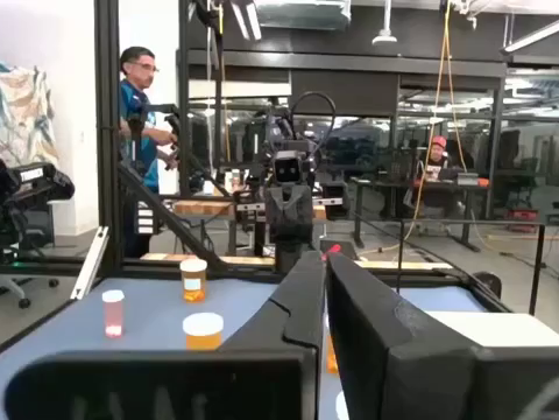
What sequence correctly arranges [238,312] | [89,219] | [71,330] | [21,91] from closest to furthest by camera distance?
[71,330] < [238,312] < [21,91] < [89,219]

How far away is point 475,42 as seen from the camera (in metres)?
4.236

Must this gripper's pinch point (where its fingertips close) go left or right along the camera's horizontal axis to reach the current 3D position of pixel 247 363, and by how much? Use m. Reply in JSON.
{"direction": "left", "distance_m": 0.018}

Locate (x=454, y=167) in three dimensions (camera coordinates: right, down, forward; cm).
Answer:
(200.5, -48.7, 424.7)

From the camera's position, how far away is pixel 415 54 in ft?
13.941

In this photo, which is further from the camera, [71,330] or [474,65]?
[474,65]

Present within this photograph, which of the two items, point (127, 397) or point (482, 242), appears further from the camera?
point (482, 242)

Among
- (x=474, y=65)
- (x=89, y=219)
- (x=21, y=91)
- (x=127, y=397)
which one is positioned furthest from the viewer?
(x=474, y=65)

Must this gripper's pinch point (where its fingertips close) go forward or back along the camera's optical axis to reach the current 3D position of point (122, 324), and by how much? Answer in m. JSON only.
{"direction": "forward", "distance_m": 0.444}

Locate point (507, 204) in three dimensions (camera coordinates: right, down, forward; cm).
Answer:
(274.7, -6.3, 444.2)

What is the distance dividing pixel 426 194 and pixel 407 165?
1.634 feet

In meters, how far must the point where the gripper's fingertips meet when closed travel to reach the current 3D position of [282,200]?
0.491

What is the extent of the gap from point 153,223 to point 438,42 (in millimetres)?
3928

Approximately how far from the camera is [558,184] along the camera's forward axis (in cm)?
440.3

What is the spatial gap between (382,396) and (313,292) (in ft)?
0.077

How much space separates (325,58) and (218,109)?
4.938 ft

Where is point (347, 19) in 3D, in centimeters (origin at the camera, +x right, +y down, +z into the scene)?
(69.8, -194.9, 382.9)

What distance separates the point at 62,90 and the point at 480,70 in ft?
14.663

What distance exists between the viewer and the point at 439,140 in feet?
13.796

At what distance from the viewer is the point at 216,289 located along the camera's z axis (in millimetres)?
723

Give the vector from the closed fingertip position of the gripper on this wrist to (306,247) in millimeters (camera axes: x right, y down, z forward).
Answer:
(40, 58, 654)

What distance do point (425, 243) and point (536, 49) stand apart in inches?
102.41

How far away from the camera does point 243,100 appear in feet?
13.358

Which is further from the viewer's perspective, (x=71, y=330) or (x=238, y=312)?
(x=238, y=312)

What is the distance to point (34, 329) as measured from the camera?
556 millimetres

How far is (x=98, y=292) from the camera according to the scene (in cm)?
70.3

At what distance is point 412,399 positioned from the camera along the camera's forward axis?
0.052 m
